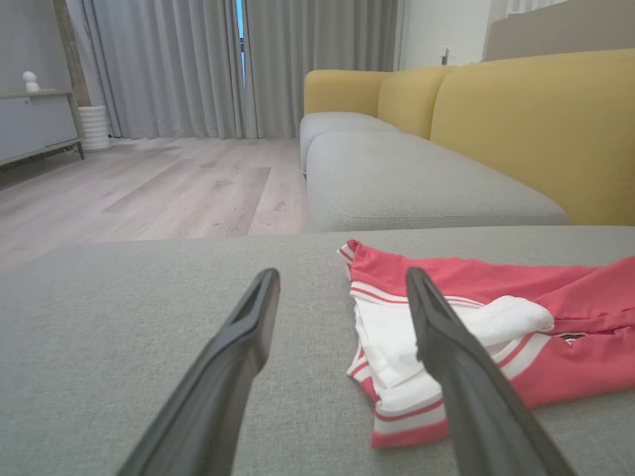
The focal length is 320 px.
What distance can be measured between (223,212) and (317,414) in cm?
147.0

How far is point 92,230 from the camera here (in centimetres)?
138.9

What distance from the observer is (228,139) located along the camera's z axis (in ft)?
11.35

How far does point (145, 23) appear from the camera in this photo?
10.474 ft

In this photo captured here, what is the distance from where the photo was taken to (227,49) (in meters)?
3.30

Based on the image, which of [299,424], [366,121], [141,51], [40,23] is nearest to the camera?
[299,424]

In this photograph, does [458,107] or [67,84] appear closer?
[458,107]

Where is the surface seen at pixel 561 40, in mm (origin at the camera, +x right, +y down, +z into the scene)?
(899, -732, 1120)

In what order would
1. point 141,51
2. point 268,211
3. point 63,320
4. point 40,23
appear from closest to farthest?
point 63,320
point 268,211
point 40,23
point 141,51

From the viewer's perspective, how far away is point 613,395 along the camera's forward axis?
0.641 feet

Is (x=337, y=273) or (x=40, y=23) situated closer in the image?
(x=337, y=273)

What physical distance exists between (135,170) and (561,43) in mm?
2456

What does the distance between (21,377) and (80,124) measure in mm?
2994

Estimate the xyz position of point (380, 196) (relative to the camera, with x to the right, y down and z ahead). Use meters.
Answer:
(0.133, -0.089, 0.682)

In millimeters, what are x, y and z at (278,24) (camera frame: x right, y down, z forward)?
(-373, -2082, 3225)

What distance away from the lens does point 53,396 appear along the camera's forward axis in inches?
8.49

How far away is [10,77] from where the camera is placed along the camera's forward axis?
232.4 centimetres

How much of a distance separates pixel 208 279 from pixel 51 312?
140 mm

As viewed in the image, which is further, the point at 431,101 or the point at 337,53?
the point at 337,53

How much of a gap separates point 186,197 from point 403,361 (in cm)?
177.0

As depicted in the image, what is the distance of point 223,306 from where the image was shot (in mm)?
293

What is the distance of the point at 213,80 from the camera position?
3389 mm

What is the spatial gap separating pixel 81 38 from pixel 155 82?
27.84 inches
